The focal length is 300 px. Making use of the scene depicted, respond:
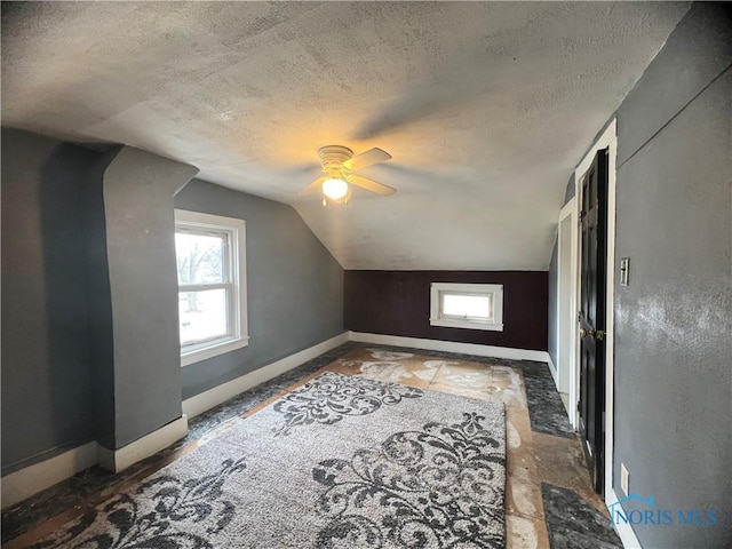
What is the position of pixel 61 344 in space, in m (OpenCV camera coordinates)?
(-2.02, 0.47, 2.01)

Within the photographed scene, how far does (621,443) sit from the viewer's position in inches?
58.4

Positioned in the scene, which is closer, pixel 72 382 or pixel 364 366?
pixel 72 382

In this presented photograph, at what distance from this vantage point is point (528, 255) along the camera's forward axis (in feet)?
13.1

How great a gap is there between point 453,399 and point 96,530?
2724 mm

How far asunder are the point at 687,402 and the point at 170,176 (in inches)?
122

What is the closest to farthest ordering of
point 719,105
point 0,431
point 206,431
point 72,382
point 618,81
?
point 719,105 → point 618,81 → point 0,431 → point 72,382 → point 206,431

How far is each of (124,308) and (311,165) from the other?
1693 mm

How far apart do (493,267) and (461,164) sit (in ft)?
8.19

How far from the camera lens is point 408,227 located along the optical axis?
3908mm

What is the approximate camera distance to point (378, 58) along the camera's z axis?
1.16m

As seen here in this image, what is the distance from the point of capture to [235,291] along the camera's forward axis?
3271 millimetres

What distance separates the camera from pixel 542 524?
1608 mm

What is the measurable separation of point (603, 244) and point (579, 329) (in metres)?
0.94

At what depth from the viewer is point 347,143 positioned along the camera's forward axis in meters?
1.94

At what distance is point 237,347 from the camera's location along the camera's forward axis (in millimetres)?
3244

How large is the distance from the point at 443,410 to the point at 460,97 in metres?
2.55

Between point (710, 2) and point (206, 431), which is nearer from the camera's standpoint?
point (710, 2)

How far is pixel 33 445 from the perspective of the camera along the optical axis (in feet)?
6.19

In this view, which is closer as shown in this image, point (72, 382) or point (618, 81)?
point (618, 81)

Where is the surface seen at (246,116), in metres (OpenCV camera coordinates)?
(-0.64, -0.85, 1.63)

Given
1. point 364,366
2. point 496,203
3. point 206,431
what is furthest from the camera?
point 364,366

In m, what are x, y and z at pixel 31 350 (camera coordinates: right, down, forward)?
(-2.07, 0.47, 1.88)
